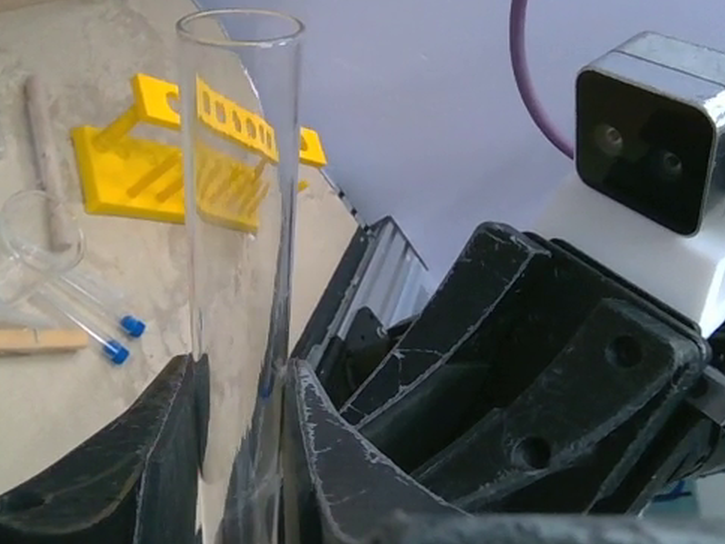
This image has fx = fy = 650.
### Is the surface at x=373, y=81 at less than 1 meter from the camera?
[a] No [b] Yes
b

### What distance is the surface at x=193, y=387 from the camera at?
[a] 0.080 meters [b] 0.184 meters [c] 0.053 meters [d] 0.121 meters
d

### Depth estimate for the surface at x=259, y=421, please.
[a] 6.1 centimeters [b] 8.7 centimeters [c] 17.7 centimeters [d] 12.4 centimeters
d

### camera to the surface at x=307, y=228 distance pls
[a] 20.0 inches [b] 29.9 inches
b

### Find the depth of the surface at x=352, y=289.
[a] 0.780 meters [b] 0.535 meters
a

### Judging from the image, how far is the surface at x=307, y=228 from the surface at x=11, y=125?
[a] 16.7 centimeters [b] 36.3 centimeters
b

